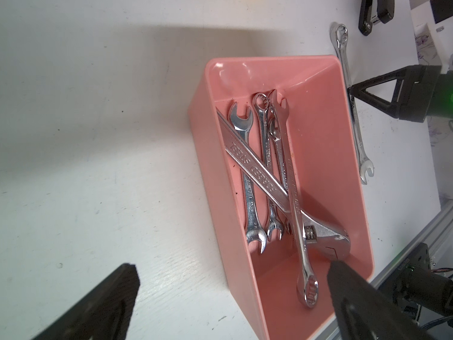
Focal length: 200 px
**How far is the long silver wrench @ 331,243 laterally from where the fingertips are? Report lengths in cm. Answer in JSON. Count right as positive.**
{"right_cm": 11.5}

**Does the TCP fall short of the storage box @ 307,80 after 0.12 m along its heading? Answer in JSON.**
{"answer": true}

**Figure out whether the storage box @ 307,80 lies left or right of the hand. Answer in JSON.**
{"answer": "right"}

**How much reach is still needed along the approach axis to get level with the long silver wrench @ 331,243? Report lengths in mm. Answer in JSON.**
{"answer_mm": 110}

